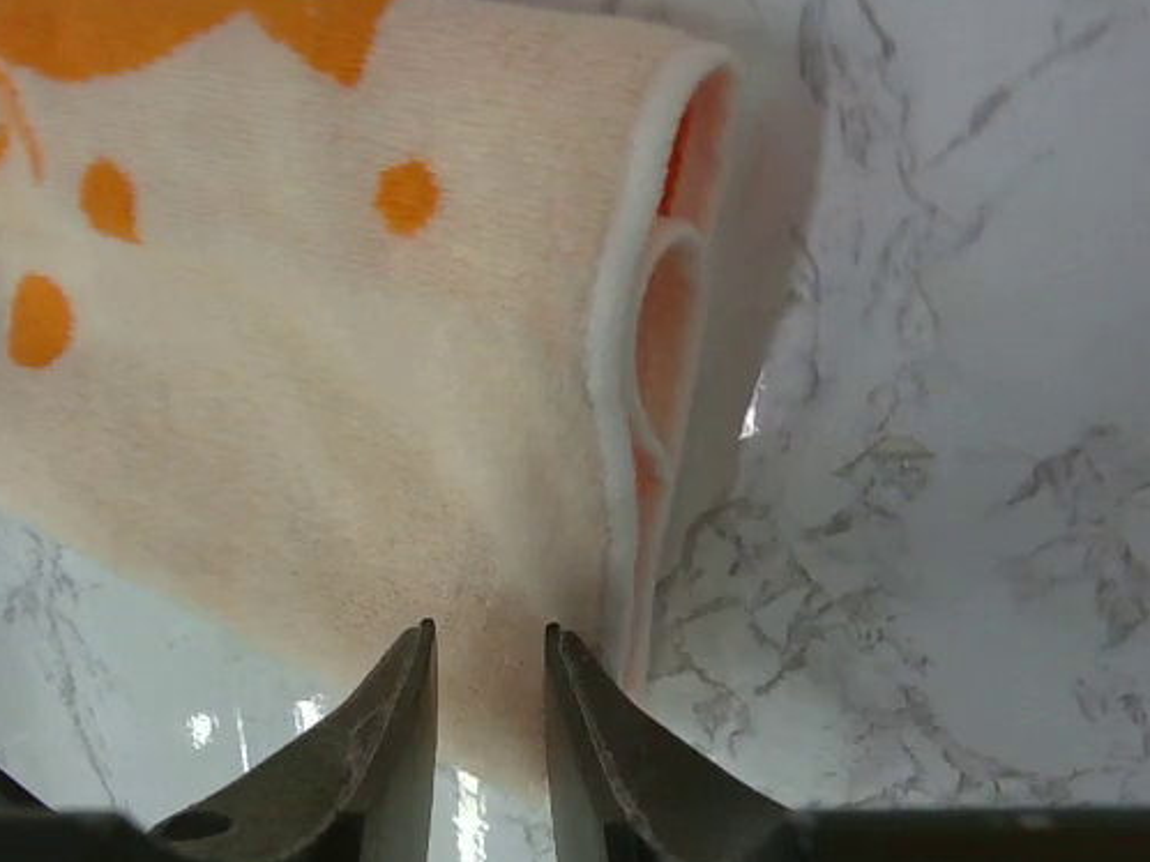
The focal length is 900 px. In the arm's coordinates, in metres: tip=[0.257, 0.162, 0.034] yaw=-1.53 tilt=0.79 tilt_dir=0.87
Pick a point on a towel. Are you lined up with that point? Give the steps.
Towel: at (291, 293)
Going straight down, the gripper lands at: (520, 630)
Offset right in the image ≈ -0.048 m
Offset up in the image ≈ 0.054 m
Image right, in the arm's axes = (cos(yaw), sin(yaw)) = (cos(-1.53), sin(-1.53)) = (0.041, -0.999)
Image up, in the arm's axes = (-sin(yaw), cos(yaw)) = (0.999, 0.041)
Move = offset right × image right + offset up × image up = -0.048 × (0.041, -0.999) + 0.054 × (0.999, 0.041) = (0.052, 0.050) m
Target = tip + move = (0.257, 0.162) + (0.052, 0.050) = (0.309, 0.212) m
Length of the move = √(0.052² + 0.050²) = 0.072 m
Lined up (within 0.02 m)? 0.072 ≥ 0.02, so no
